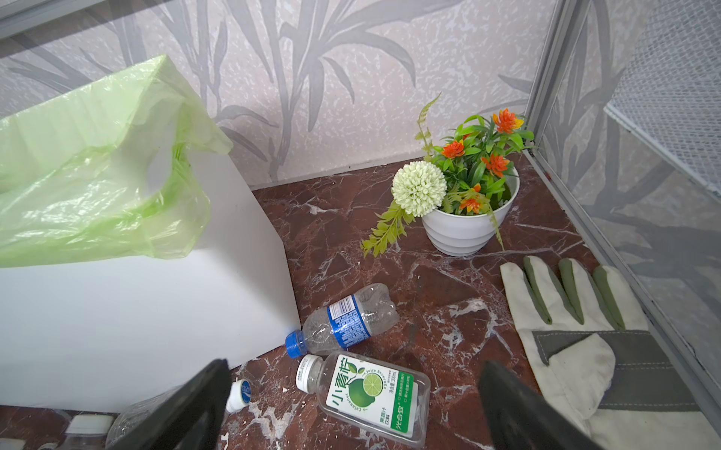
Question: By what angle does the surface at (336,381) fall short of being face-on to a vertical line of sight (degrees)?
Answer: 4 deg.

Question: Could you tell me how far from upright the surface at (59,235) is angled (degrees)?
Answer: 14 deg.

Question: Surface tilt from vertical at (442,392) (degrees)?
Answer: 90 deg.

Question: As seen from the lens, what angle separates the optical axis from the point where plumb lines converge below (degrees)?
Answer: 41 deg.

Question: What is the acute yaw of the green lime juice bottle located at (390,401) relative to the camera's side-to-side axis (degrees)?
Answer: 15 deg.

